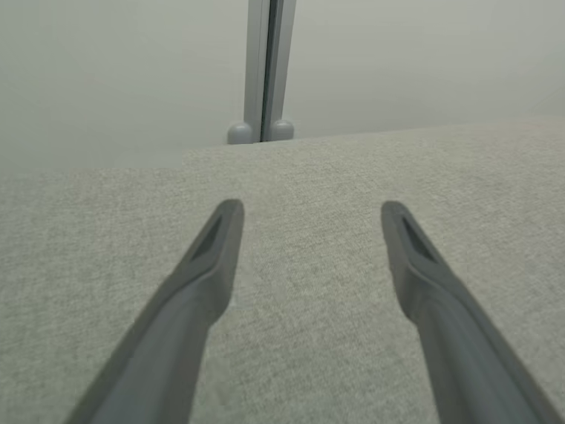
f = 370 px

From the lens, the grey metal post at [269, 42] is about 21 inches away.
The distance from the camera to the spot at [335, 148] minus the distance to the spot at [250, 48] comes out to -8 inches.
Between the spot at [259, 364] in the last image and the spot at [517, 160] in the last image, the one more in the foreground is the spot at [259, 364] in the last image.
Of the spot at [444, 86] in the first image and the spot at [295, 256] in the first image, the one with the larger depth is the spot at [444, 86] in the first image.
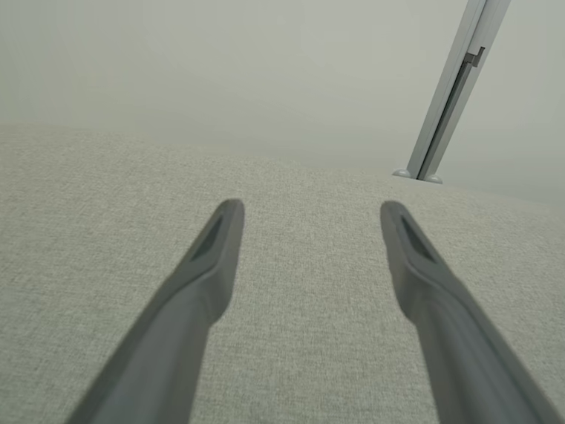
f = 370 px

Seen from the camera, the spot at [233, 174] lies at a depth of 15 inches.
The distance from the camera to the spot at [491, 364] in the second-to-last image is 2 inches.
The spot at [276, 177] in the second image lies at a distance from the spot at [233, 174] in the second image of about 2 inches.
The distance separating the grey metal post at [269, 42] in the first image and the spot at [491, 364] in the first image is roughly 21 inches.
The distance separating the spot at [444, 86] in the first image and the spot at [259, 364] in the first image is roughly 26 inches.
